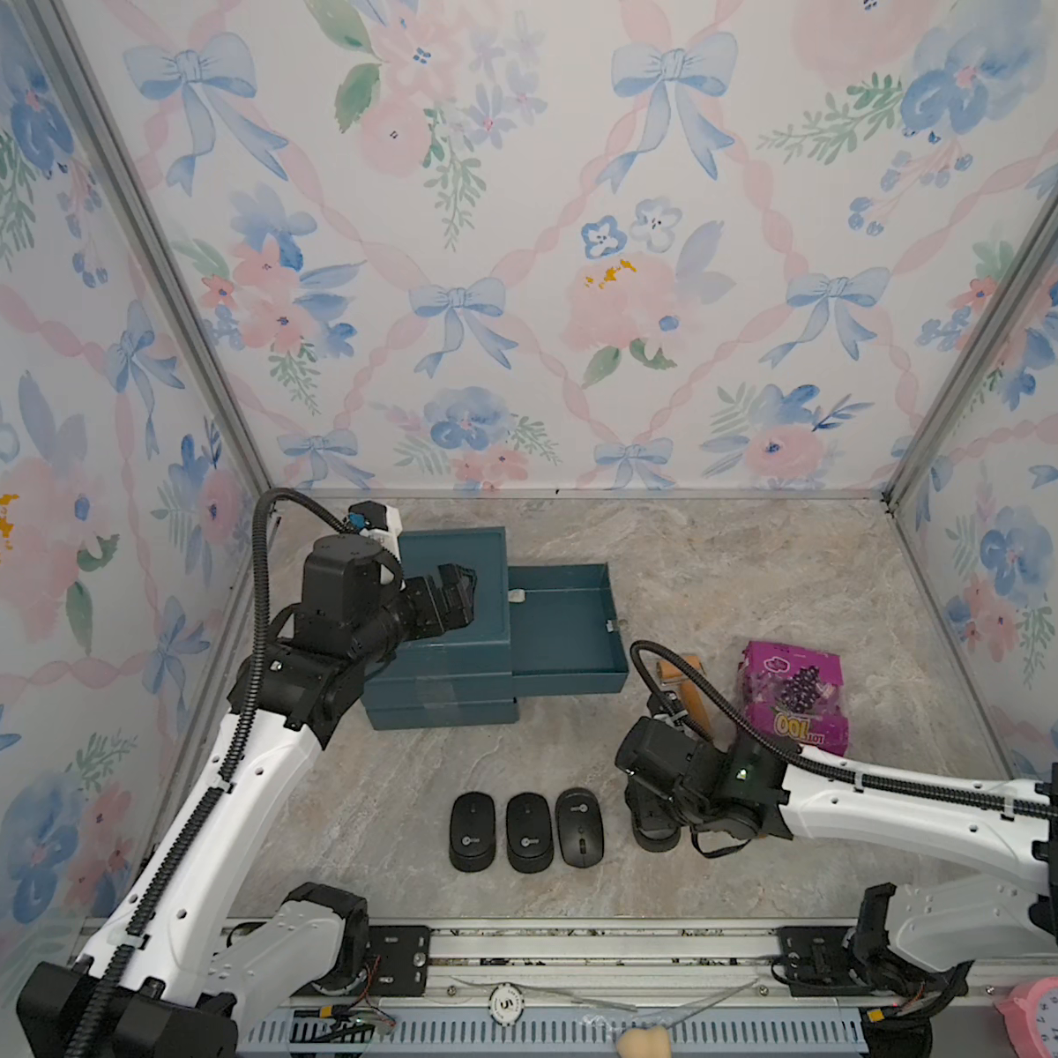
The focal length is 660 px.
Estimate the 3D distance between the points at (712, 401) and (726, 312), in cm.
16.3
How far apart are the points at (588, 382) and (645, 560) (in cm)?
31.8
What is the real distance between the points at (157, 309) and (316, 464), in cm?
36.1
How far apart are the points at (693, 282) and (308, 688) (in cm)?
79.3
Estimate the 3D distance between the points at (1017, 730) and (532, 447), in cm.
88.0
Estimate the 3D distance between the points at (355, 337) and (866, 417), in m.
0.868
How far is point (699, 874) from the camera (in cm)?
82.5
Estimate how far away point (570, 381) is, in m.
1.097
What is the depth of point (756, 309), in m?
1.000
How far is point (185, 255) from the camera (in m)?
0.918
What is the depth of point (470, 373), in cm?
107.8
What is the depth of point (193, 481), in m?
1.039
